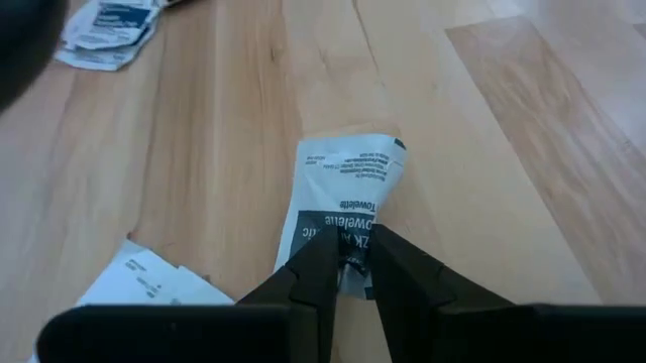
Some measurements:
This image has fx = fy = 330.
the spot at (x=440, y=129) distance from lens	150 mm.
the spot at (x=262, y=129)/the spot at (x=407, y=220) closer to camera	The spot at (x=407, y=220).
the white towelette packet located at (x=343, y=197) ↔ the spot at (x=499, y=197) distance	67 mm.
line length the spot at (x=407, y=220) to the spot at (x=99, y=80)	195 mm.
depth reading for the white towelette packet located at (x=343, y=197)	109 mm.
